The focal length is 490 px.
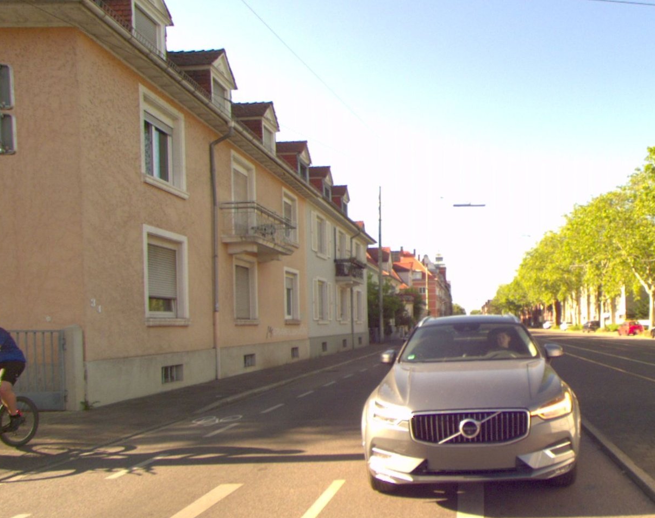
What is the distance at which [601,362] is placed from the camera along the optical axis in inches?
594

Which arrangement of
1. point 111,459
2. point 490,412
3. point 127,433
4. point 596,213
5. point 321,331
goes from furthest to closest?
point 596,213 > point 321,331 > point 127,433 > point 111,459 > point 490,412

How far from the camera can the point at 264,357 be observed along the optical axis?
18.2 metres

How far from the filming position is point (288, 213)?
22042 millimetres

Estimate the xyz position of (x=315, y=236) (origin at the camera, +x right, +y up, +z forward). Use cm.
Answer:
(-26, 97, 2460)

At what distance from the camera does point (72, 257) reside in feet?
36.1

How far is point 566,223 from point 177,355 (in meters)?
54.0

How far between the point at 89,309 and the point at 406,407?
862cm

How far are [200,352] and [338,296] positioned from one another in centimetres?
1400

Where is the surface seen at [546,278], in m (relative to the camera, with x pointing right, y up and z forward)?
(33.41, -2.57, 70.67)

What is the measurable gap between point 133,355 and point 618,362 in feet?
46.5

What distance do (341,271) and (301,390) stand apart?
15083mm

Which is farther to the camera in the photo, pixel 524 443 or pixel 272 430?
pixel 272 430

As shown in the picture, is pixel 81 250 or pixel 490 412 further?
pixel 81 250

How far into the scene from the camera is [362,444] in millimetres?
3922

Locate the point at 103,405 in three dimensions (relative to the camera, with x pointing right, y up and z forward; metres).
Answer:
(-4.16, -2.93, 10.98)

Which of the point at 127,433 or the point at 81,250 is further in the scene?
the point at 81,250

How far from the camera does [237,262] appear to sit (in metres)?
17.4

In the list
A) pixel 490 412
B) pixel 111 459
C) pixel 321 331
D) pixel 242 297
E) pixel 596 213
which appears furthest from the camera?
pixel 596 213

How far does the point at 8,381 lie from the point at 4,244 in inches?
176

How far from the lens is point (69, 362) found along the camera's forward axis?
1050 centimetres

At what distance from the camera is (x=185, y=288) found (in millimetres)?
14131

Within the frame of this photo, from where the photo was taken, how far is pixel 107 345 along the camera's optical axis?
11383 millimetres
